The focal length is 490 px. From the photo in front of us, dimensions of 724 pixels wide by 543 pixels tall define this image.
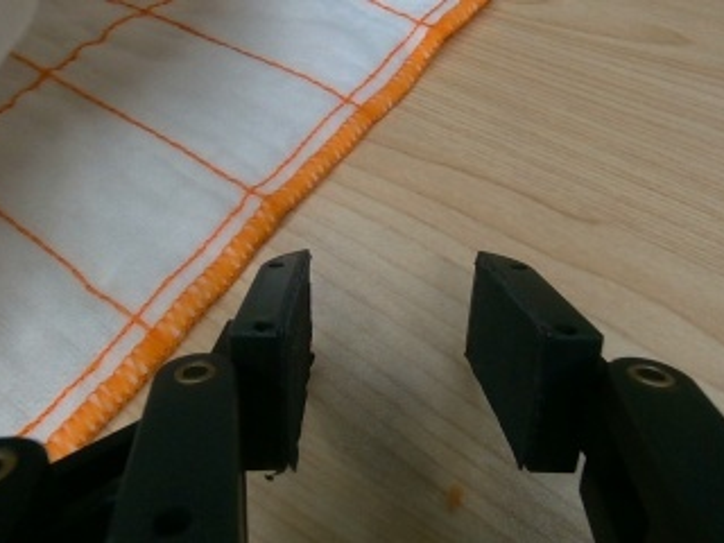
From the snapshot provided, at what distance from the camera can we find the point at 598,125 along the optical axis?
0.154 m

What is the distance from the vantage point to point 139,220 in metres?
0.133

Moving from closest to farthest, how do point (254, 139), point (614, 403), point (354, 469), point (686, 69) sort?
point (614, 403)
point (354, 469)
point (254, 139)
point (686, 69)

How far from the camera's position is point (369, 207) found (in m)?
0.137

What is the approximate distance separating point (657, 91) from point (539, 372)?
0.138 m

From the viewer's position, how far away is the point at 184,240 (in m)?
0.130

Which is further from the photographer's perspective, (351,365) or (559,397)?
(351,365)

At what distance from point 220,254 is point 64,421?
0.171 ft

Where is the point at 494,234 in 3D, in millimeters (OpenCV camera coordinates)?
(35, -10, 133)

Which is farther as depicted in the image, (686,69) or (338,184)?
(686,69)

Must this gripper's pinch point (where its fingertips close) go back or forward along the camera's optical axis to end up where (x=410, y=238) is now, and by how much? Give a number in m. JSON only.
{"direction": "forward", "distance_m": 0.019}

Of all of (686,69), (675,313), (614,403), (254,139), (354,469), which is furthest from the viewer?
(686,69)

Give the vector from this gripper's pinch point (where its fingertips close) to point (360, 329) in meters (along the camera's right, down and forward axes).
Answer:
(-0.005, 0.007, 0.006)

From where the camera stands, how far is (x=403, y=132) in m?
0.151

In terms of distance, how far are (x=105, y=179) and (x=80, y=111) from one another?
0.032 metres

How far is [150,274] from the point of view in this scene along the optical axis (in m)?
0.124

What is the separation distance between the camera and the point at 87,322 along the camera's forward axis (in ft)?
0.383

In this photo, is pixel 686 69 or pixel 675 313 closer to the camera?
pixel 675 313

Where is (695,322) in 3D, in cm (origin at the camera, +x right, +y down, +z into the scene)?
(8.1, 1.2, 12.1)

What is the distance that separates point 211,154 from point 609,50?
5.53 inches

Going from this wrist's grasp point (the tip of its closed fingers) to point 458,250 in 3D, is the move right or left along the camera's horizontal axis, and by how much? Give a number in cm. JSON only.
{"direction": "right", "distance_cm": 2.1}

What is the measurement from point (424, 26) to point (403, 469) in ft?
0.494

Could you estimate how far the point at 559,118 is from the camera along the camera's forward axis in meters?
0.156

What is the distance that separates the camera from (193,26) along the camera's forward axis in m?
0.177

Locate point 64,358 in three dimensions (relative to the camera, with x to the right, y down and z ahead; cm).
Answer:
(-7.0, 2.0, 11.2)

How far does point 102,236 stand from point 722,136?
0.184m

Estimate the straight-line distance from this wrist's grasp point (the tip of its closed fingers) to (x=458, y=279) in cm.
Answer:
2.4
